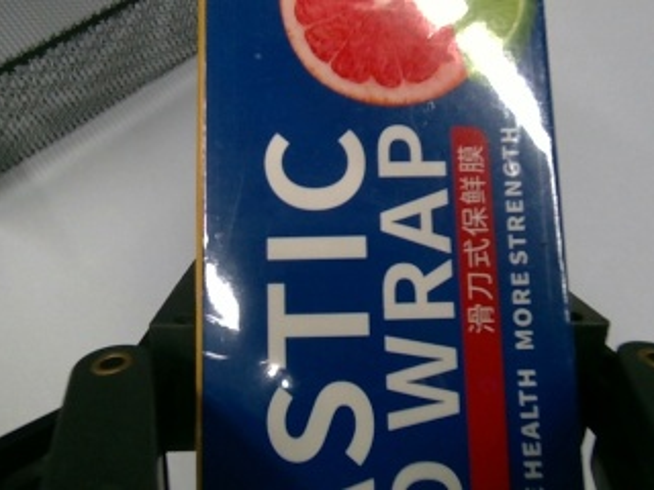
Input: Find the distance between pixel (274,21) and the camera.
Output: Looks like 7.7 centimetres.
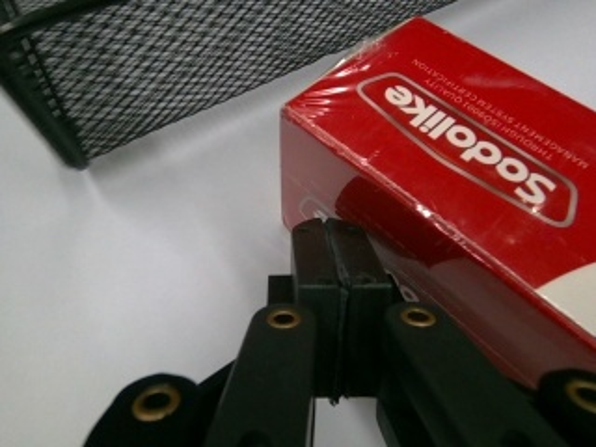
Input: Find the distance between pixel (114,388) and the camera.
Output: Looks like 11.4 centimetres.
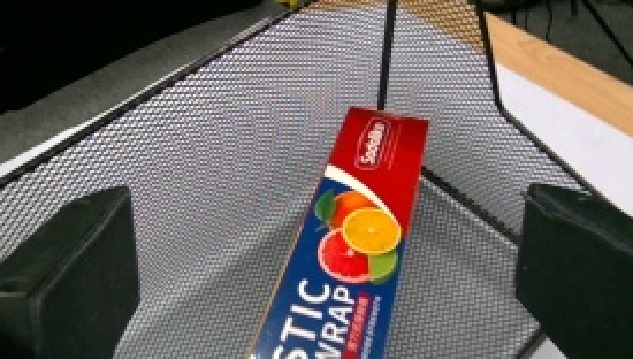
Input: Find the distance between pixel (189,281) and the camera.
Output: Looks like 33.0 centimetres.
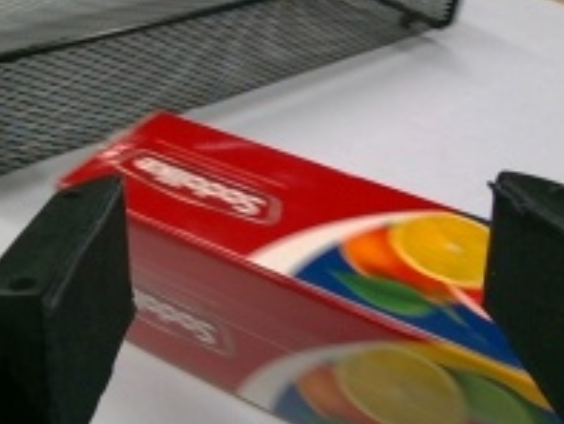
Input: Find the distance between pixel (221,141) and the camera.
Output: Looks like 20.1 centimetres.
